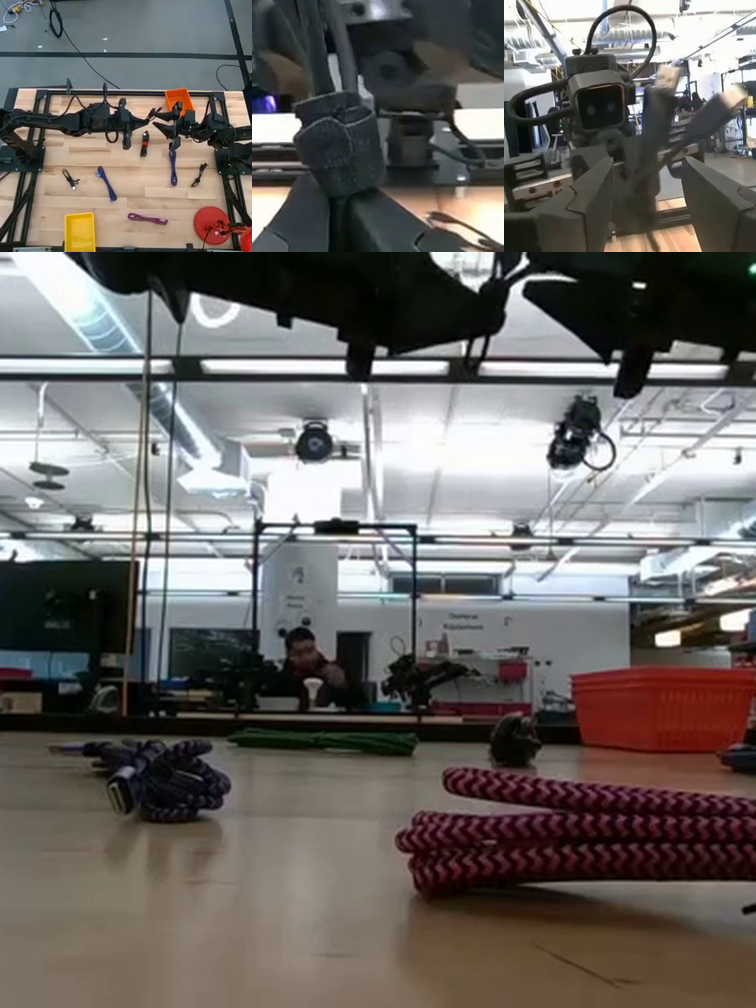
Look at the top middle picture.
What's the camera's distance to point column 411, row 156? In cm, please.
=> 55.3 centimetres
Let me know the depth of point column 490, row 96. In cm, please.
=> 267.2 centimetres
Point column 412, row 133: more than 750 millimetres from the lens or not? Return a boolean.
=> false
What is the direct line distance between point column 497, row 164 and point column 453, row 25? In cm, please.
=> 46.4 centimetres
